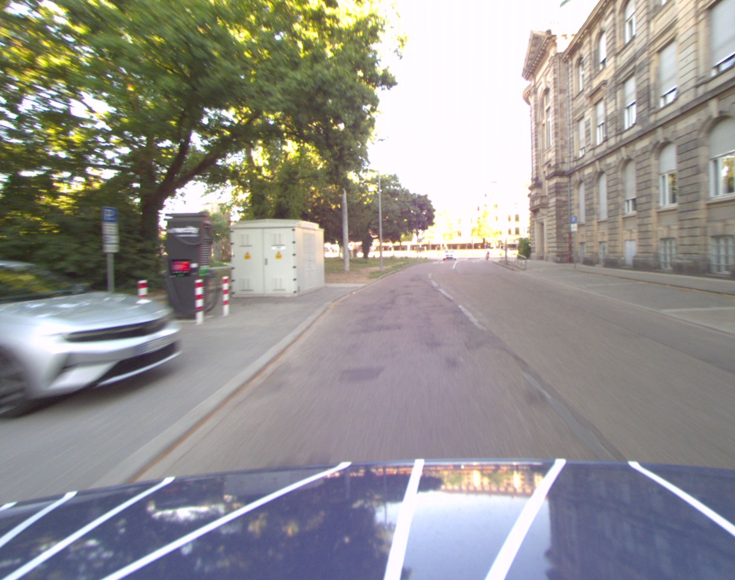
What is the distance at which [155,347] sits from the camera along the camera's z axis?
17.1 feet

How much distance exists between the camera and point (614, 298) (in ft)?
40.3

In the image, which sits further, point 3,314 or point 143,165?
point 143,165

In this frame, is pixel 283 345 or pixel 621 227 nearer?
pixel 283 345

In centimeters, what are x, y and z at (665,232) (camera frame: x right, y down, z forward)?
(1337, -254, 1685)

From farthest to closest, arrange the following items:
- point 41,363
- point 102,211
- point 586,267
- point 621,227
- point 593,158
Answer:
1. point 586,267
2. point 593,158
3. point 621,227
4. point 102,211
5. point 41,363

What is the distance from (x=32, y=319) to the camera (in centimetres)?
480

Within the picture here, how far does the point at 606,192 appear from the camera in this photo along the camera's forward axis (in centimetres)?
2323

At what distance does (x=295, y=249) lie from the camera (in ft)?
44.7

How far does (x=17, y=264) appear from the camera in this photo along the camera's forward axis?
35.9 feet

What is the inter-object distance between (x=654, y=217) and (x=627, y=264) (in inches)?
148

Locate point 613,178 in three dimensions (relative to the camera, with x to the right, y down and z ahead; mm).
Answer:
(14020, -6267, 21536)

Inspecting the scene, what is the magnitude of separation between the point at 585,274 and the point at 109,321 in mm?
22131

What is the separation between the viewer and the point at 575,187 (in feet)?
90.4

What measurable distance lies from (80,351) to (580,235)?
29724 millimetres

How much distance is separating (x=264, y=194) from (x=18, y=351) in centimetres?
2111

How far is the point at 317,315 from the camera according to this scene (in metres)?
10.8

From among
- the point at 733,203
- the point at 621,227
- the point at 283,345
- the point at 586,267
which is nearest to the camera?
the point at 283,345

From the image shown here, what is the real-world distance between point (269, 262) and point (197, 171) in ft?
16.8

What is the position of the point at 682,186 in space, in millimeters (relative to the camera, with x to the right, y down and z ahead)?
(12967, -4207, 15211)

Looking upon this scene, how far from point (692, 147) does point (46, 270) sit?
70.0 ft

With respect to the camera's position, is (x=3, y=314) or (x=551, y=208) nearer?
(x=3, y=314)

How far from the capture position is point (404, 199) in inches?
1902
